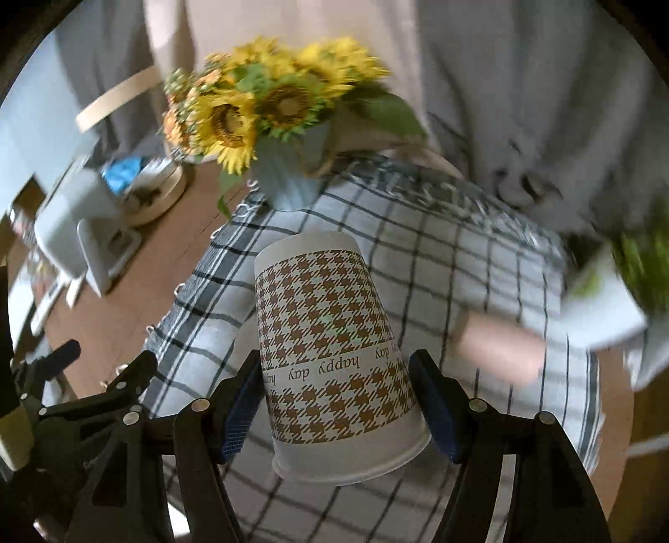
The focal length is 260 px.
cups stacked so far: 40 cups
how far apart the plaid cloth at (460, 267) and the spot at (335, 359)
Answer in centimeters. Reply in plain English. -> Straight-line distance, the plaid cloth at (460, 267) to the spot at (335, 359): 31.5 centimetres.
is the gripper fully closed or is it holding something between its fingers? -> partly open, holding something
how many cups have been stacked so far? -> 40 cups have been stacked so far.
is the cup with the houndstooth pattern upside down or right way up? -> upside down
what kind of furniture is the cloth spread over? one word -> table
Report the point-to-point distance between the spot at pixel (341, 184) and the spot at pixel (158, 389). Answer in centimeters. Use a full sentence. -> The actual distance between the spot at pixel (341, 184) and the spot at pixel (158, 389) is close to 42.0 centimetres.
